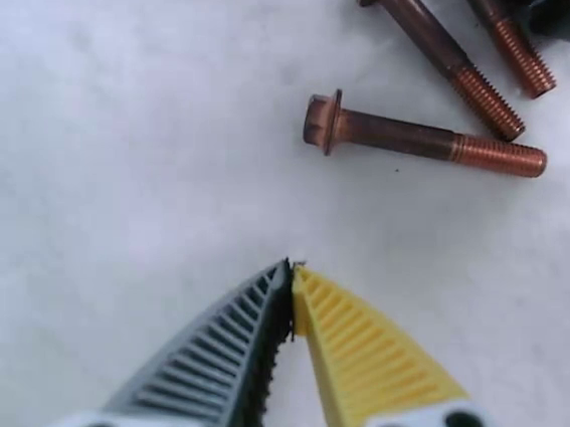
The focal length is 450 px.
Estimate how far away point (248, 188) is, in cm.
14.9
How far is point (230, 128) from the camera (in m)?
0.153
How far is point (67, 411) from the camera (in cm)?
13.9
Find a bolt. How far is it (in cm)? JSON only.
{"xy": [422, 143], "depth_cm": 13.9}
